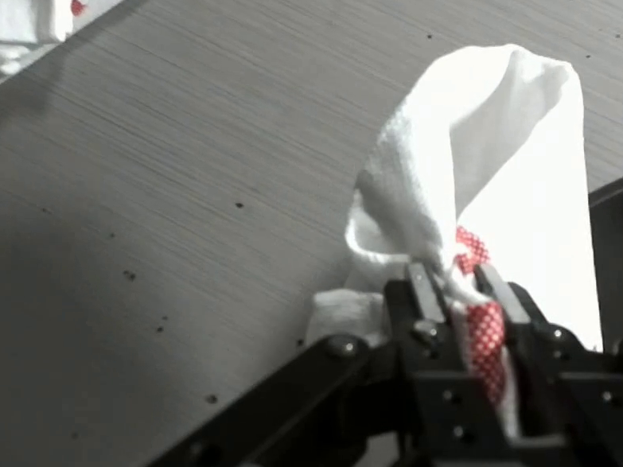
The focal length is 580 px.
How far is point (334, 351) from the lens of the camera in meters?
0.118

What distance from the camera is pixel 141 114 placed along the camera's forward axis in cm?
39.9

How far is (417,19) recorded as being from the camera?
1.139 ft

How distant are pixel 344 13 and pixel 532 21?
111mm

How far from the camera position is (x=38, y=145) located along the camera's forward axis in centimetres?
41.9

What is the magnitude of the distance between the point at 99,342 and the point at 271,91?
222 mm

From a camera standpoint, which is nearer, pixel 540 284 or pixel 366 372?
pixel 366 372

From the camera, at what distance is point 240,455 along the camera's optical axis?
0.298 ft

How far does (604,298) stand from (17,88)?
1.337ft

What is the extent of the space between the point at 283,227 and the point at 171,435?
7.11 inches

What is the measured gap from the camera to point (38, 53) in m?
0.397

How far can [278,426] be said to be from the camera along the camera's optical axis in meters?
0.097

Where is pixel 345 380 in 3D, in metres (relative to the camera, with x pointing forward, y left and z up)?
(0.110, -0.007, -0.028)

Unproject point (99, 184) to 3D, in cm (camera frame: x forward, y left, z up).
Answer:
(41.4, 14.6, 3.4)

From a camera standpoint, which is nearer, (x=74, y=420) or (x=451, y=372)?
(x=451, y=372)

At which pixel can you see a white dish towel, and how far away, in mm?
(534,198), 171 mm

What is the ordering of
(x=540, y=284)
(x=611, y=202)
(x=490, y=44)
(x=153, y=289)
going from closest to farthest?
(x=540, y=284) → (x=611, y=202) → (x=490, y=44) → (x=153, y=289)

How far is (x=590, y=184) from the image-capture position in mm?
337
